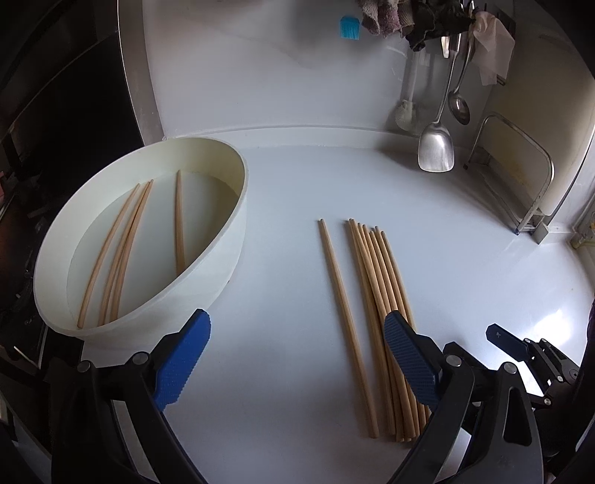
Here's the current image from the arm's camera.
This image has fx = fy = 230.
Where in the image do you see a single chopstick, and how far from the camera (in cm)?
column 346, row 311, 20 cm
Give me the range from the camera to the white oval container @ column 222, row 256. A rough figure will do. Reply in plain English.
Approximately 16 cm.
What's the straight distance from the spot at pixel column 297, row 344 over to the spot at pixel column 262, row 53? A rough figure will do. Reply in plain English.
Roughly 41 cm.
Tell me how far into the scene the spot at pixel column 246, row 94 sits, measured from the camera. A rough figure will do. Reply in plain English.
The spot at pixel column 246, row 94 sits about 33 cm away.
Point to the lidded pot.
I don't see any lidded pot in this image.
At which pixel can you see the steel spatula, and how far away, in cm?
column 436, row 147, 32 cm
